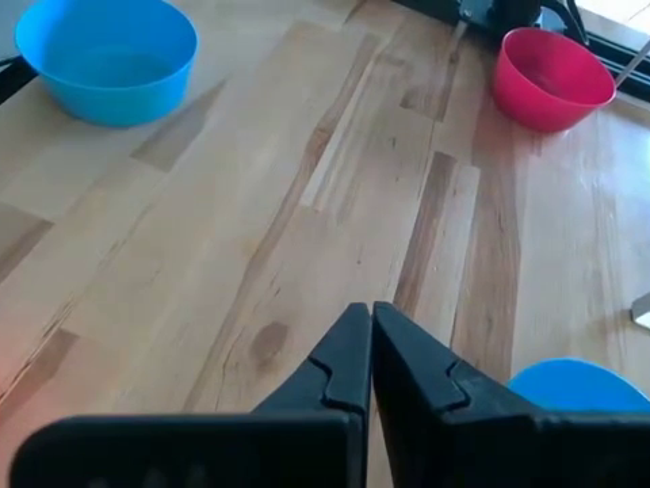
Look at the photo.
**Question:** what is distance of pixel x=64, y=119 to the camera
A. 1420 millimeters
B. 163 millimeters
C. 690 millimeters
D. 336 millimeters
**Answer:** D. 336 millimeters

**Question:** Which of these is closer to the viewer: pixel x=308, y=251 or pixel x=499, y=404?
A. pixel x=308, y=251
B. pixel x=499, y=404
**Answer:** B. pixel x=499, y=404

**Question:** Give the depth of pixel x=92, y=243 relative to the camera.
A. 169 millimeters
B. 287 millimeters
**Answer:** B. 287 millimeters

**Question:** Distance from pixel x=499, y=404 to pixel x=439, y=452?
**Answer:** 11 millimeters

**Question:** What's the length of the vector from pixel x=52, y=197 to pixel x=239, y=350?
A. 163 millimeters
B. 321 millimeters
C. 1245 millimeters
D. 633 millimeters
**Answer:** A. 163 millimeters

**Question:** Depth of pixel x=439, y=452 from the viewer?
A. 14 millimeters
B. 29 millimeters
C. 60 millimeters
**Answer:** C. 60 millimeters

